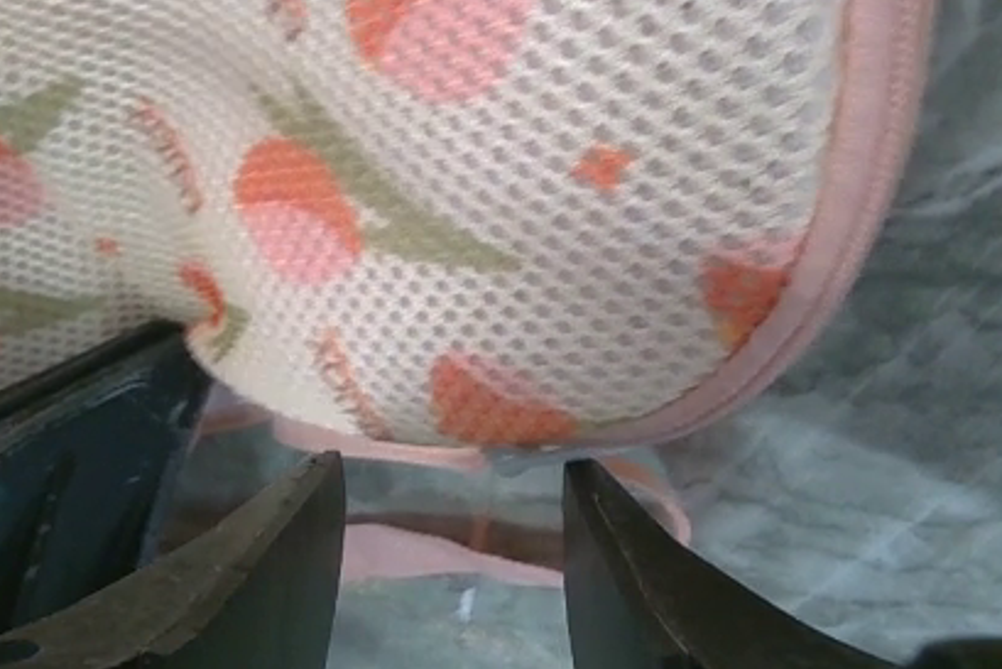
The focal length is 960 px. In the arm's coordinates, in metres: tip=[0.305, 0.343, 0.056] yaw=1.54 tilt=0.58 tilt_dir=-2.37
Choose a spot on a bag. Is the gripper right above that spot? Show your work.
Bag: at (488, 96)
Where the gripper would land: (548, 367)
Gap right in the image ≈ 0.013 m (measured in the arm's xy plane; from this camera angle, the point appears left of the landing spot)
Gap up in the image ≈ 0.062 m
Image right, in the arm's axes = (cos(yaw), sin(yaw)) = (cos(1.54), sin(1.54)) = (0.031, 1.000)
Image up, in the arm's axes = (-sin(yaw), cos(yaw)) = (-1.000, 0.031)
Move = gap right × image right + gap up × image up = 0.013 × (0.031, 1.000) + 0.062 × (-1.000, 0.031) = (-0.062, 0.015) m
New position = tip + move = (0.305, 0.343) + (-0.062, 0.015) = (0.243, 0.358) m
Distance to move = √((-0.062)² + 0.015²) = 0.064 m
Lined up (within 0.02 m)? 0.064 ≥ 0.02, so no
